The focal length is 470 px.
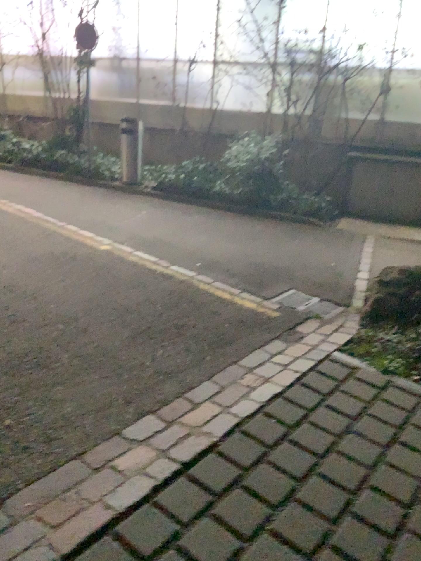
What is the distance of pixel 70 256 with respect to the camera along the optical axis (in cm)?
452

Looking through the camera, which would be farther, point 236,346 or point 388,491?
point 236,346

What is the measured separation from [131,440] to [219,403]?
540 mm

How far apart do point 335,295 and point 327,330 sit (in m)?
0.80

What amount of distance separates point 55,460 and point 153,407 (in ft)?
1.86

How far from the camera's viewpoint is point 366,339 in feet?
11.0

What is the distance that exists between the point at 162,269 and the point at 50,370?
1.85 m

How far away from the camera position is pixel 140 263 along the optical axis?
4477 millimetres

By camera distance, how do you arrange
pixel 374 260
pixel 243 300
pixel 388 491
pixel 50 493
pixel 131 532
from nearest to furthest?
pixel 131 532
pixel 50 493
pixel 388 491
pixel 243 300
pixel 374 260

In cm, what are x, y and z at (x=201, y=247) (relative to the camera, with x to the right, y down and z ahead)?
(-8, -28, 492)

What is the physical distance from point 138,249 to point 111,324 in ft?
5.57

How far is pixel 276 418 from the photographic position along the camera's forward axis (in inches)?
93.3

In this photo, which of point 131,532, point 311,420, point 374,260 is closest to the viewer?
point 131,532

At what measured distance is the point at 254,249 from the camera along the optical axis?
194 inches

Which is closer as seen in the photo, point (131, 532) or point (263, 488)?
point (131, 532)

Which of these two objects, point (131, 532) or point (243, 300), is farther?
point (243, 300)

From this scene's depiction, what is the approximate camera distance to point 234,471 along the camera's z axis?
6.51 feet

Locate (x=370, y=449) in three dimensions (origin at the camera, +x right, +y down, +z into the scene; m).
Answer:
(0.76, 0.83, 2.21)

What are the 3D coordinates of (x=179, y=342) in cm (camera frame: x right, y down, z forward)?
(-20, 45, 310)

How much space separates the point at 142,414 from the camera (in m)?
2.34

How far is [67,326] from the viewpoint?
3.13 m

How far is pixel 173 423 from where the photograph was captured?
2287 mm

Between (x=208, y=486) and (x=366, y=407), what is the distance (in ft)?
3.52
